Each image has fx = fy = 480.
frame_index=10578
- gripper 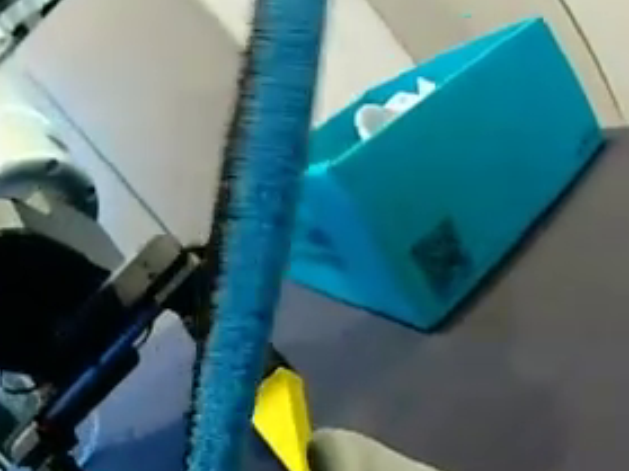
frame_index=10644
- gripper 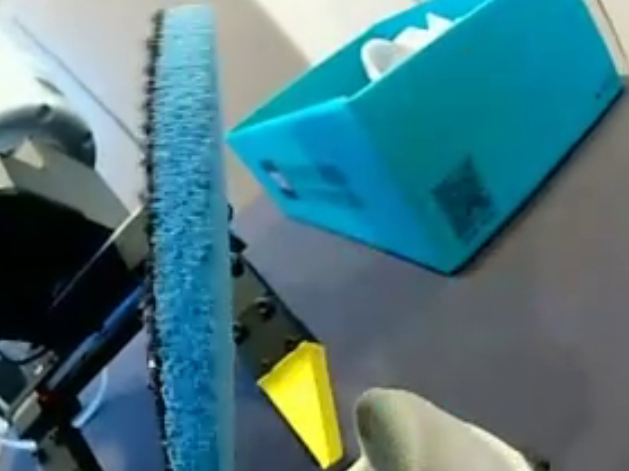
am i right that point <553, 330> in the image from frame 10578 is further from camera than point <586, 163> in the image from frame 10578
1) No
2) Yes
1
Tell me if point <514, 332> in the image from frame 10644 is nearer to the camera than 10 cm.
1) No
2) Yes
1
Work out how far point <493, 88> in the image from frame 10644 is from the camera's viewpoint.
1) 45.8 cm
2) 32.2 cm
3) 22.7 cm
2
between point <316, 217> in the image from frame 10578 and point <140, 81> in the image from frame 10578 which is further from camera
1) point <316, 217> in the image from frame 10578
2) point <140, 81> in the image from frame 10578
2
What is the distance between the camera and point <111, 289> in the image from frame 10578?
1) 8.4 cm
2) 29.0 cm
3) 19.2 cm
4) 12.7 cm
3
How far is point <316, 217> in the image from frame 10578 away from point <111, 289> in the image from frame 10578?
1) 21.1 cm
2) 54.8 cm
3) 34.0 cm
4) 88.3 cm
1
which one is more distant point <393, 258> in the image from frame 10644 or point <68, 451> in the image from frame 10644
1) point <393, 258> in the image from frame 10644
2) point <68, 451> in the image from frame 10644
1
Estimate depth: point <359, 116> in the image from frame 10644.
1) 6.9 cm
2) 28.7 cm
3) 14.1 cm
2
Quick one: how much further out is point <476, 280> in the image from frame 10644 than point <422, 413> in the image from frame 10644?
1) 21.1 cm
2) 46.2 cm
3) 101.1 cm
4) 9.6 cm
1
